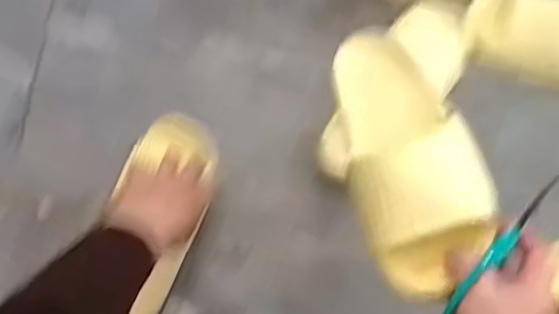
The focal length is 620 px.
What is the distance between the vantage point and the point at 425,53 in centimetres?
76.8

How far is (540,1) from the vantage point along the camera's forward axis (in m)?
0.744

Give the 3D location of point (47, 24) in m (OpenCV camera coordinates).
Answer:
(-0.297, -0.170, 0.791)

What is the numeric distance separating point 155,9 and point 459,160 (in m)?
0.484

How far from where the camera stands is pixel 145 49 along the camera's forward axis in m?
0.777

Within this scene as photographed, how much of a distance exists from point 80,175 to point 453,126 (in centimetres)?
47.6

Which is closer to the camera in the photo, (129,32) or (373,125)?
(373,125)

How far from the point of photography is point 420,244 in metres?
0.452

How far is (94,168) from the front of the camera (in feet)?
2.471

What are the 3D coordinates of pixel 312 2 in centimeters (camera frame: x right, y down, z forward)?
(4.2, -19.7, 78.8)

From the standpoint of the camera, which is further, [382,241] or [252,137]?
[252,137]

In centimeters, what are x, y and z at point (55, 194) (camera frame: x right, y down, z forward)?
(-26.7, 4.5, 73.6)

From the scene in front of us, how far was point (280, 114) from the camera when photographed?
781 mm

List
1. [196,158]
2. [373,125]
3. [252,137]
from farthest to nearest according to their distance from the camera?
[252,137] → [196,158] → [373,125]

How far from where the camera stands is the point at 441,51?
0.766 meters

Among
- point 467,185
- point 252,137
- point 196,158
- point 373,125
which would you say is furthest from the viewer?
point 252,137

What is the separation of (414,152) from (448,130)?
0.028m

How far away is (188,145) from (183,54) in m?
0.158

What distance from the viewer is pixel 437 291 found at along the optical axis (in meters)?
0.457

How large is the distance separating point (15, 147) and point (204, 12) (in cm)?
28.8

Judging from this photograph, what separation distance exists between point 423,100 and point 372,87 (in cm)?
4.4

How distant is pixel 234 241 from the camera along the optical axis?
0.747 metres
